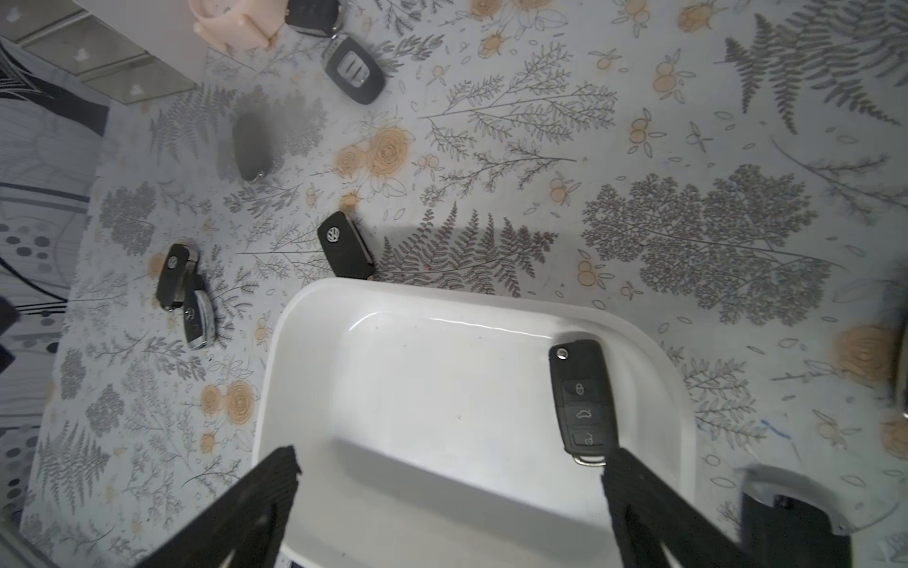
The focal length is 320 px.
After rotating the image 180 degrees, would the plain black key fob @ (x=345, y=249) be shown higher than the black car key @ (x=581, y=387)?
no
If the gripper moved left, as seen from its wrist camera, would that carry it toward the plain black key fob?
yes
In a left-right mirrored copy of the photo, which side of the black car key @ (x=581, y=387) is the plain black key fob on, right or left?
right
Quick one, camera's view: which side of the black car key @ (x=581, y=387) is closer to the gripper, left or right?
left
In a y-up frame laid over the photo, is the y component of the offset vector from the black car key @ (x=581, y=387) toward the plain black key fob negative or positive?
positive
